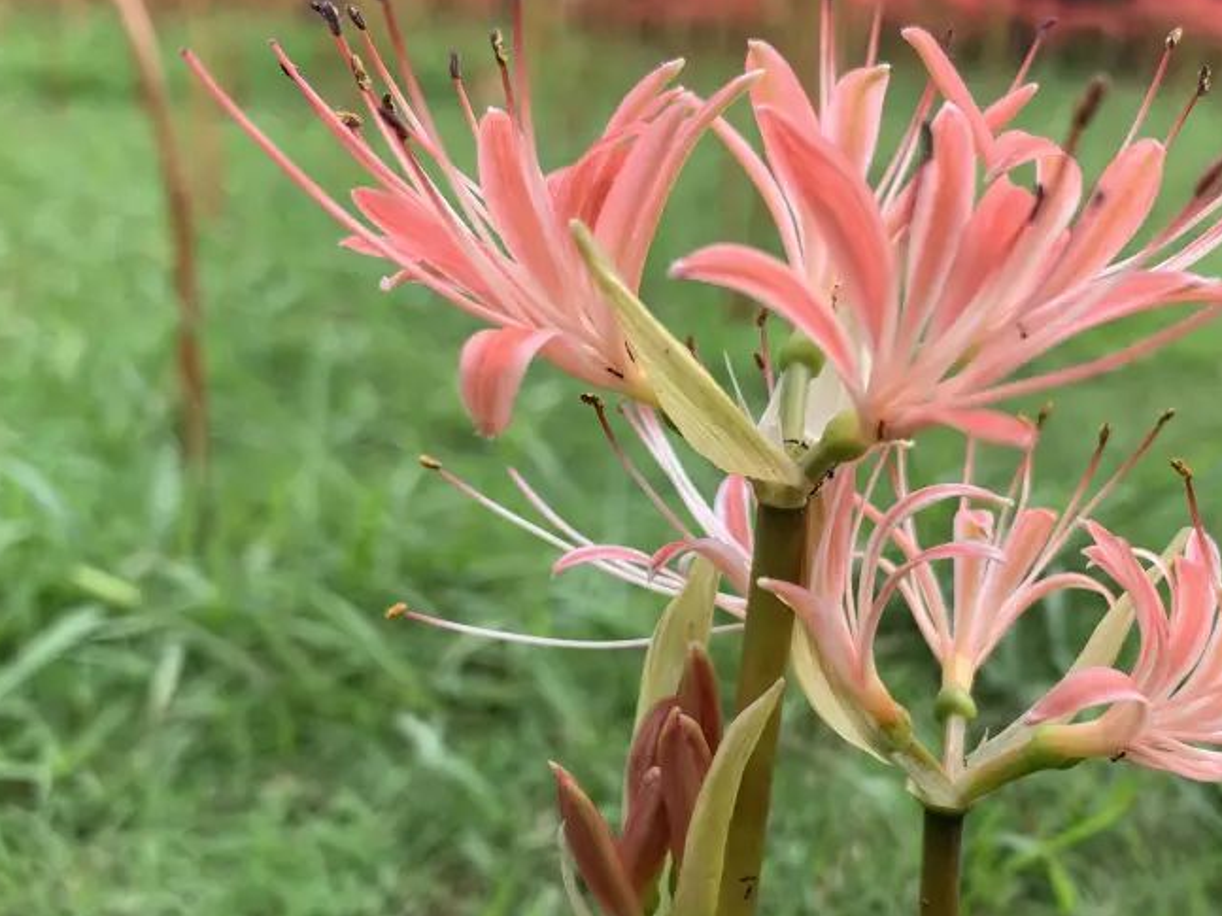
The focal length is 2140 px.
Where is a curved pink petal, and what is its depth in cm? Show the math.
Location: (837, 216)
Endpoints: (780, 112), (884, 327)
Apparent size = sqrt((884 - 780)**2 + (327 - 112)**2) = 239 px
Real size ~ 2.8 cm
Distance = focal length * real size / apparent size = 2140 * 2.8 / 239 = 25.1 cm
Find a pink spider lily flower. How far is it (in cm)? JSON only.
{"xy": [971, 238], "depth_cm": 26.1}
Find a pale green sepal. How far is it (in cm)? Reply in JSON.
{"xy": [699, 869], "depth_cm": 27.3}
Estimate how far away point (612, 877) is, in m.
0.273
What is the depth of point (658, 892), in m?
0.284
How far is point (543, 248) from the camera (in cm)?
27.5
